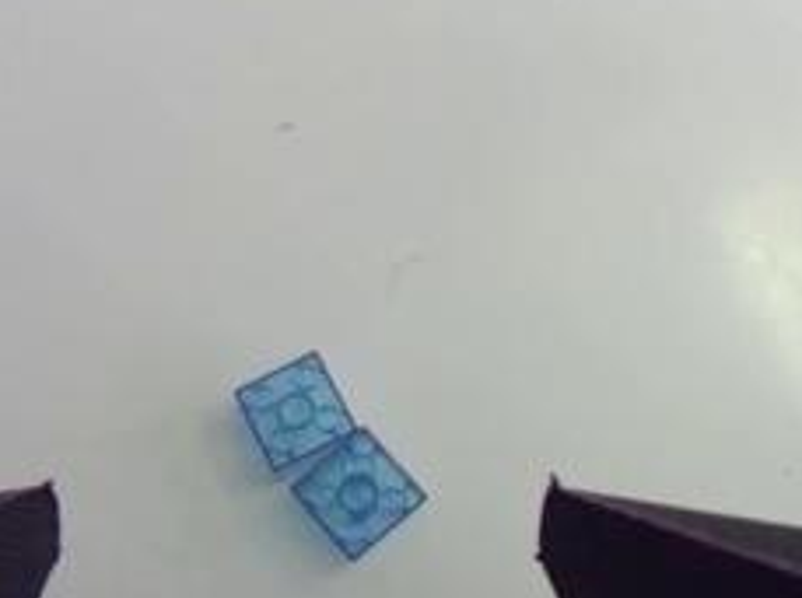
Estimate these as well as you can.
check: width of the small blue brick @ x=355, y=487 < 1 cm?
no

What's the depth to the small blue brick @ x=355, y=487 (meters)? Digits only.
0.25

